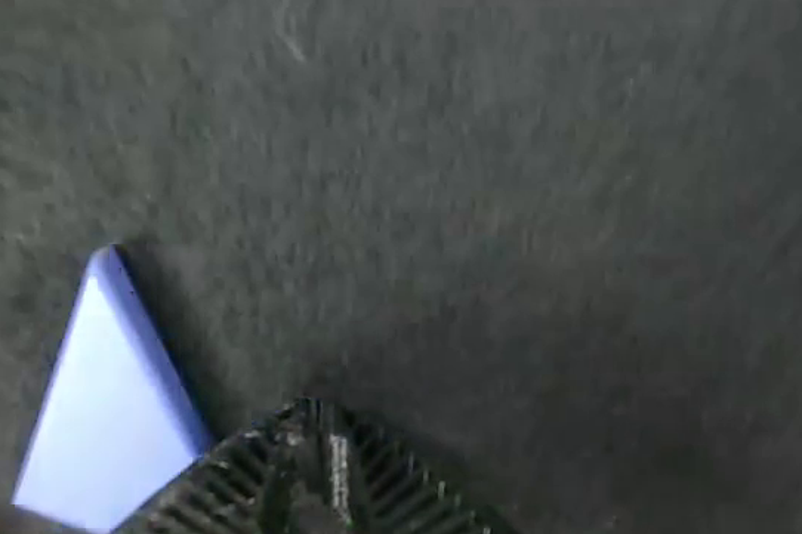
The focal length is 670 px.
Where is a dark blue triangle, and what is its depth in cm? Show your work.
Location: (111, 407)
Opposite edges: (52, 373), (202, 422)
Apparent size = √((202 - 52)² + (422 - 373)²) = 158 px
Actual size ≈ 2.6 cm
Distance from the camera = focal length · actual size / apparent size = 670 · 2.6 / 158 = 11.0 cm
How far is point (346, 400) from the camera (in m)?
0.12
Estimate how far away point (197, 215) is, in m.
0.10
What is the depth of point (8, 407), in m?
0.12
